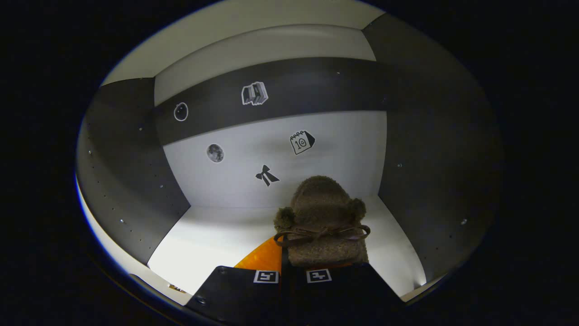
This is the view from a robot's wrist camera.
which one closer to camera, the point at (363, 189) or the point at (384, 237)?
the point at (384, 237)
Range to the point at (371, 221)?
~22.8 centimetres
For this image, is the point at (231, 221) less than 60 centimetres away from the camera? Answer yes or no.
yes
